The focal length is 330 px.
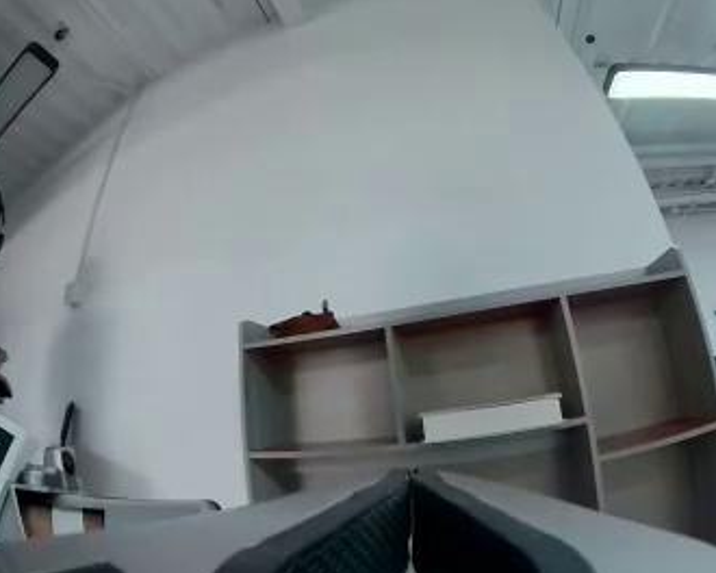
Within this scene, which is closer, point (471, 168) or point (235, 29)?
point (471, 168)

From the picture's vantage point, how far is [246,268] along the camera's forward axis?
885mm

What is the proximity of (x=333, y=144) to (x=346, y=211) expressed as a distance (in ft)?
0.80

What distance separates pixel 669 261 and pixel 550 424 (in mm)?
394

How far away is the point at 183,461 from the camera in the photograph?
30.34 inches

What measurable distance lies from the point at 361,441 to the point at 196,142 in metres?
1.21

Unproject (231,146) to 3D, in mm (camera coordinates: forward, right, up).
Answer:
(1088, -446, 485)

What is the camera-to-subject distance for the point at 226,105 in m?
1.20

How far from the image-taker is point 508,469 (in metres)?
0.52

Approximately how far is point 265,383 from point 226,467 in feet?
0.89

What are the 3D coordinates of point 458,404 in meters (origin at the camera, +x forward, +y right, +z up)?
(0.598, 0.196, -0.234)

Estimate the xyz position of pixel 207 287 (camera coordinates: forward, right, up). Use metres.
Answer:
(0.913, -0.431, 0.001)

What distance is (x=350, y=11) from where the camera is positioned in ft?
3.89

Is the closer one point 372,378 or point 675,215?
point 372,378

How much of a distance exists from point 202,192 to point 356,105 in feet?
1.88

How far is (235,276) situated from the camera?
889 mm

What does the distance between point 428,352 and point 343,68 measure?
99.5 centimetres

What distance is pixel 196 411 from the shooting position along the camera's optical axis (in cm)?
80.1

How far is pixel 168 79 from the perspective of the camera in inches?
60.86

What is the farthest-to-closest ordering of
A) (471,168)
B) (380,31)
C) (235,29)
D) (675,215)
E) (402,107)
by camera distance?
(675,215), (235,29), (380,31), (402,107), (471,168)

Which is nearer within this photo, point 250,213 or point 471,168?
point 471,168

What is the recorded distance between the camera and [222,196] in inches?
39.93

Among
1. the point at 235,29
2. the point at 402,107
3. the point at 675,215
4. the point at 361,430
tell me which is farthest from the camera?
the point at 675,215
